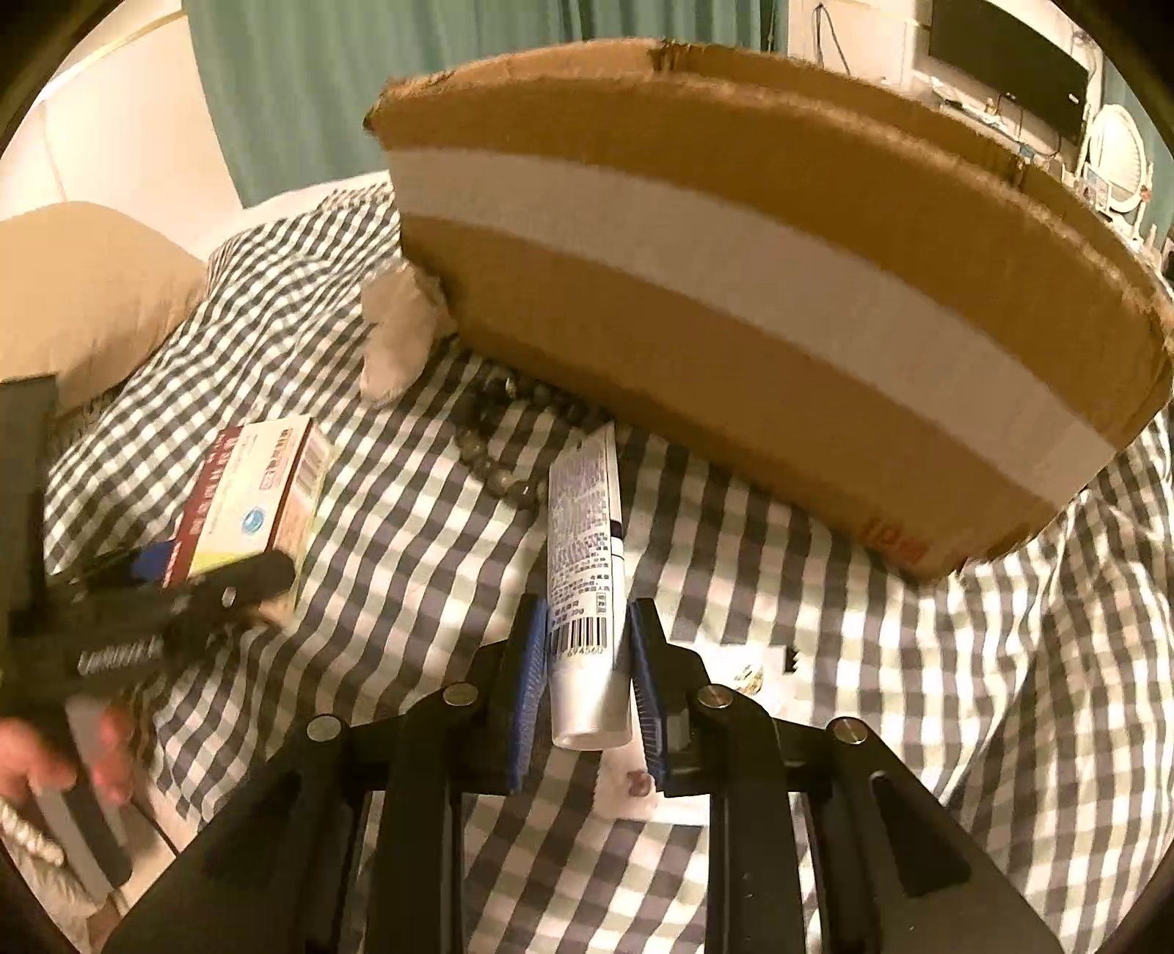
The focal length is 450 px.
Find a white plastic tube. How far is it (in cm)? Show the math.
Pixel: (587, 565)
Edges: (546, 588), (629, 587)
Size in the image = sqrt((629 - 546)**2 + (588 - 587)**2) = 83 px
True size ~ 2.4 cm
Distance from the camera = focal length * true size / size in the image = 450 * 2.4 / 83 = 13.0 cm
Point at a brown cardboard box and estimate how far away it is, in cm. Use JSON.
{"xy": [734, 309], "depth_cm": 10.5}
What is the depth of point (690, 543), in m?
0.171
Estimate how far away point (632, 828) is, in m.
0.118
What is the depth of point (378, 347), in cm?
20.3
